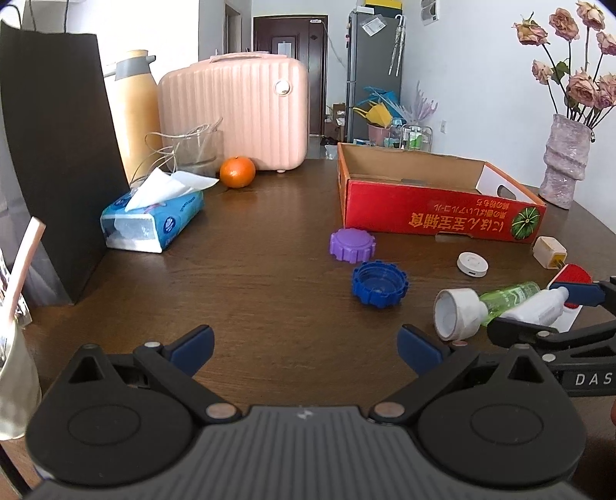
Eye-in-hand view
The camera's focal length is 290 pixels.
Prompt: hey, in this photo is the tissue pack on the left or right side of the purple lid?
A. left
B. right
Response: A

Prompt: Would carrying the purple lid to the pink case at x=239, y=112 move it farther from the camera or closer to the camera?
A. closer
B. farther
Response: B

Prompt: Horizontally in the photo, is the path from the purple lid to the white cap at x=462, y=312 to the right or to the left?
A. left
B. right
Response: B

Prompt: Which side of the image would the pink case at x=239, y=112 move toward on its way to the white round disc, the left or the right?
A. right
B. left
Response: A

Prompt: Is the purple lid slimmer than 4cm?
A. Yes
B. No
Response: B

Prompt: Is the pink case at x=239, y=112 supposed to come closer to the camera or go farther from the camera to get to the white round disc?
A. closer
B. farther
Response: A

